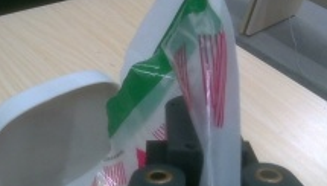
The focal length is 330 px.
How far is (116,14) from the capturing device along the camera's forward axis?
552 mm

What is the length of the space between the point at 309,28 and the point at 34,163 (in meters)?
2.309

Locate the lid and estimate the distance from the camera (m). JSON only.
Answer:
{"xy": [46, 145], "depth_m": 0.157}

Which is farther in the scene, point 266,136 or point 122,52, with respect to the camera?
point 122,52

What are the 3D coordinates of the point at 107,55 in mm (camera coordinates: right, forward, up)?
(-79, 466, 52)

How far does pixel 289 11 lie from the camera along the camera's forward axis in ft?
6.941

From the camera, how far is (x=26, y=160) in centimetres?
15.2

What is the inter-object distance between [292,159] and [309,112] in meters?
0.100

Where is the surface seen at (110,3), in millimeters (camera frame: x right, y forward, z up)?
(-92, 575, 154)

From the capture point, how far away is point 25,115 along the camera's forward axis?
136mm

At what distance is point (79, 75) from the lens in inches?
6.04

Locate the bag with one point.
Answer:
(183, 40)

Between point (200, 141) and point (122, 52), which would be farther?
point (122, 52)

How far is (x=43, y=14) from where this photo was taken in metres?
0.518

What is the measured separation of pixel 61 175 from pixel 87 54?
12.00 inches

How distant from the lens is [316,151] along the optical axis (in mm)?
396

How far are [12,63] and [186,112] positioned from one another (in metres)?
0.387

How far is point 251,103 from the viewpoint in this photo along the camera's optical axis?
17.48 inches
